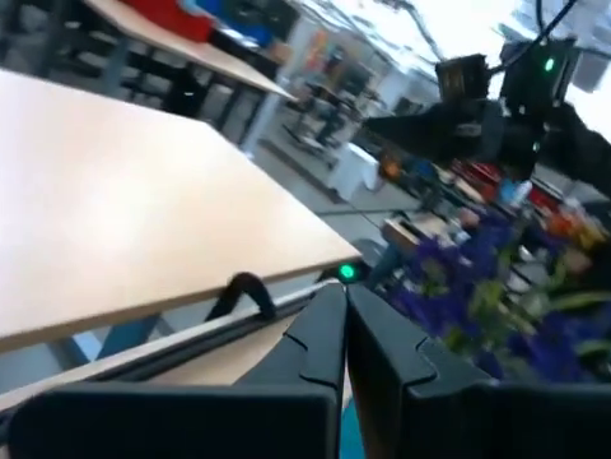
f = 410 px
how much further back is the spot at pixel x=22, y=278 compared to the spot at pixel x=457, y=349 63 mm
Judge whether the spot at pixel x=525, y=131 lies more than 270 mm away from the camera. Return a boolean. True
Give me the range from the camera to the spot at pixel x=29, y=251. 506 mm
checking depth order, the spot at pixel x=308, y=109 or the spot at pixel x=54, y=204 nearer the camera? The spot at pixel x=54, y=204
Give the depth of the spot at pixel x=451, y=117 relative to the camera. 406 mm
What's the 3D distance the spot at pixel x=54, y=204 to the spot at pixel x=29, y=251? 124 mm
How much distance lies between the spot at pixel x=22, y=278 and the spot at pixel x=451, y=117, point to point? 497 mm
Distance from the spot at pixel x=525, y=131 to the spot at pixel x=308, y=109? 5475 mm
